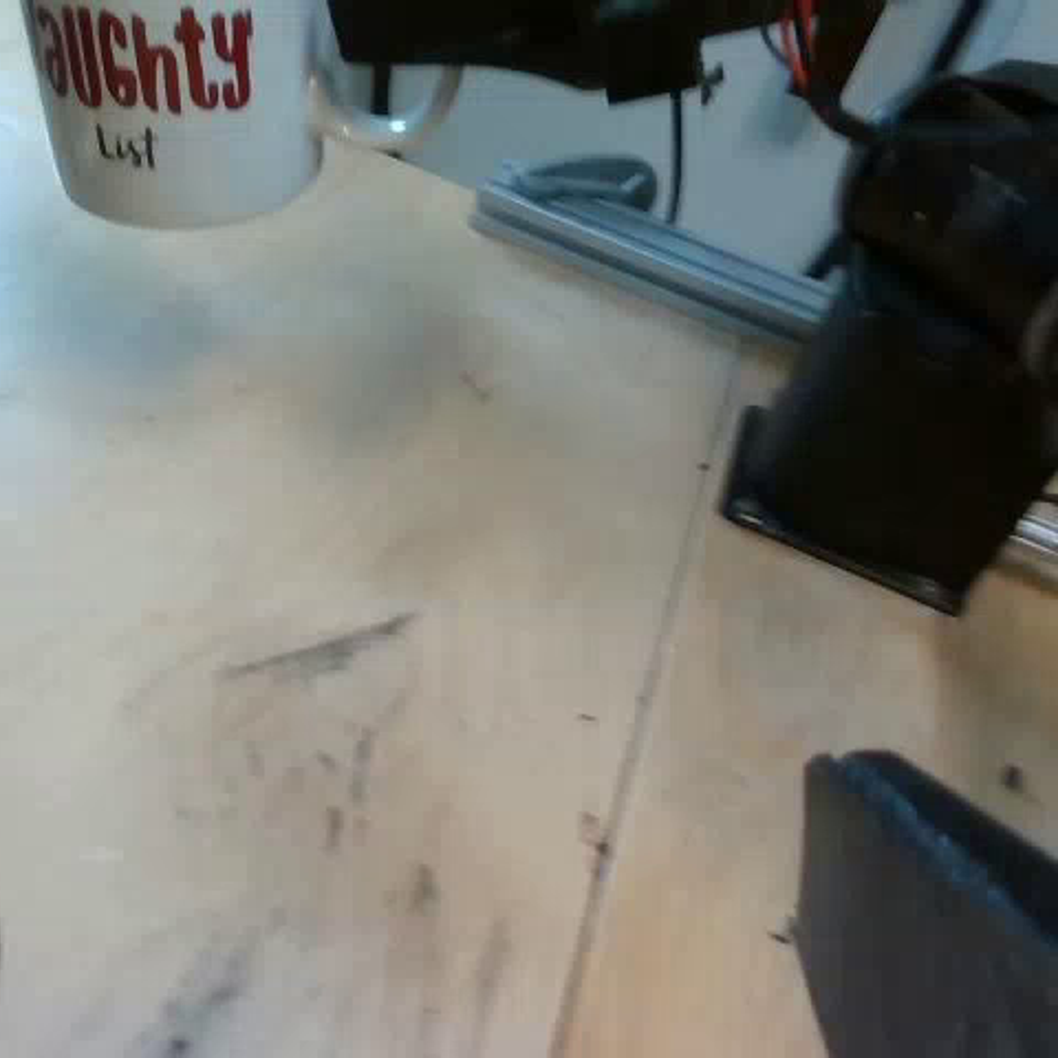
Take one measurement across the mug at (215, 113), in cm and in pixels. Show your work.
Real size ≈ 10.9 cm
Opposite edges: (45, 113), (444, 113)
Size in the image = 444 - 45 = 399 px
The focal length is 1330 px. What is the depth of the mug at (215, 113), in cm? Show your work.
Distance = focal length * real size / size in the image = 1330 * 10.9 / 399 = 36.3 cm
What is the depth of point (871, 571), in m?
0.480
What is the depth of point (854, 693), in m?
0.436
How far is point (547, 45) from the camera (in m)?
0.332
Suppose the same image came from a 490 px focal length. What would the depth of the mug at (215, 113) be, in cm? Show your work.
Distance = focal length * real size / size in the image = 490 * 10.9 / 399 = 13.4 cm
